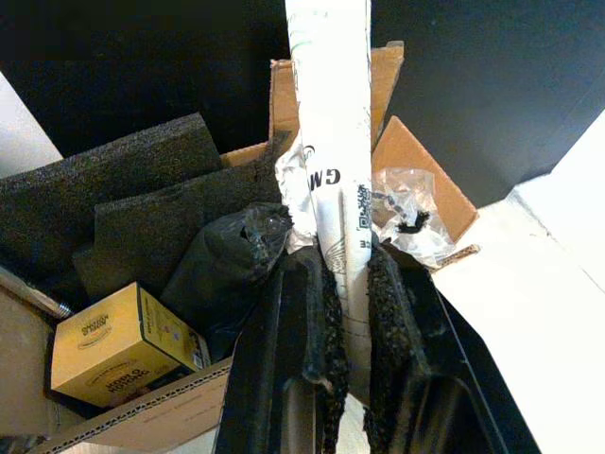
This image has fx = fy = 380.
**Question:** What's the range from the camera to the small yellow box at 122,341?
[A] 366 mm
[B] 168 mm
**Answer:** [A] 366 mm

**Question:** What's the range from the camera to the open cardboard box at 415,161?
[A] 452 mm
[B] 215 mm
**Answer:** [A] 452 mm

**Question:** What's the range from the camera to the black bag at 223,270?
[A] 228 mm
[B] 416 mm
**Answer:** [B] 416 mm

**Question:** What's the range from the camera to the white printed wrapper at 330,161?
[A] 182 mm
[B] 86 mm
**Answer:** [B] 86 mm

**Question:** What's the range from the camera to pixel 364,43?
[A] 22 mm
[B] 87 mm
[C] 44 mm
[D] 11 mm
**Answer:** [B] 87 mm

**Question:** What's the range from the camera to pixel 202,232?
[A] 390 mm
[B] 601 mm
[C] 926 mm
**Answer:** [A] 390 mm

